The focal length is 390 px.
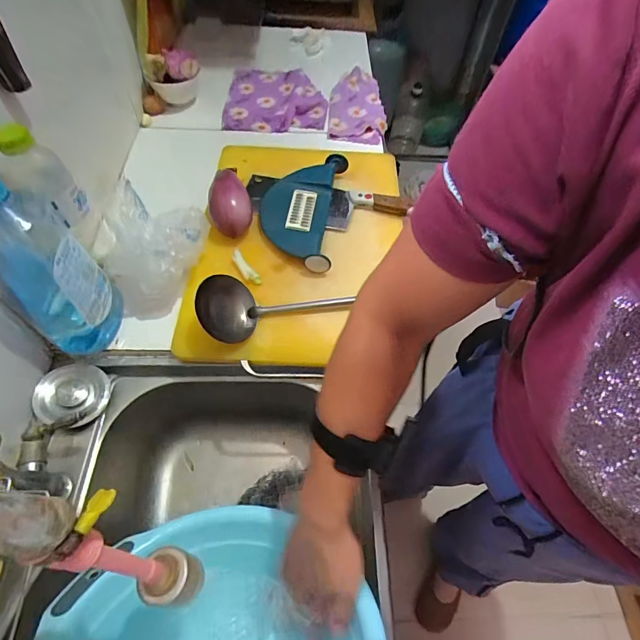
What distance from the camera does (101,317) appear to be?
0.497 m

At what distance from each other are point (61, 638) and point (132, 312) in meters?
0.372

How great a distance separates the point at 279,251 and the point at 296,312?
120 millimetres

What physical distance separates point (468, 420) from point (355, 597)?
0.245 m

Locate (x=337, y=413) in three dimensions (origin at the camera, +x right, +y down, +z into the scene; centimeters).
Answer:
(1.5, 7.9, 32.7)

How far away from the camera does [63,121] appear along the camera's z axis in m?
0.754

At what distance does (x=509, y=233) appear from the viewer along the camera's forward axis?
0.222m

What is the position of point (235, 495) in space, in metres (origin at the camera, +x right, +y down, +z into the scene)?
(-0.137, 0.284, 0.623)

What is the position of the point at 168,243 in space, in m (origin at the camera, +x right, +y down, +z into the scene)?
(-0.198, -0.100, 0.503)

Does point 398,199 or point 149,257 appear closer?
point 149,257

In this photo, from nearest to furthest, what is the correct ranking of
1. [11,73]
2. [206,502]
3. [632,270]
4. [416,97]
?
[632,270], [11,73], [206,502], [416,97]

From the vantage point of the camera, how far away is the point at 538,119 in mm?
180

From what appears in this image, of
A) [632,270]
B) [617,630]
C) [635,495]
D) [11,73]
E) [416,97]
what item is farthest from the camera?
[416,97]

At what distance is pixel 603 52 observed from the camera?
153mm

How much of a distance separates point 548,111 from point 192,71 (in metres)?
0.811

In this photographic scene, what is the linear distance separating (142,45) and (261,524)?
3.073 ft

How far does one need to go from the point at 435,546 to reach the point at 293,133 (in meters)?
1.099

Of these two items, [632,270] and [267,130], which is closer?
[632,270]

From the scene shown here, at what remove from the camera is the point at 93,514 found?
0.217 m

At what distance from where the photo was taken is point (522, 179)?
0.651 ft

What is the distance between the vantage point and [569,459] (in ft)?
0.832

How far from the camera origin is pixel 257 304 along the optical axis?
0.542m

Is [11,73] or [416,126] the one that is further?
[416,126]
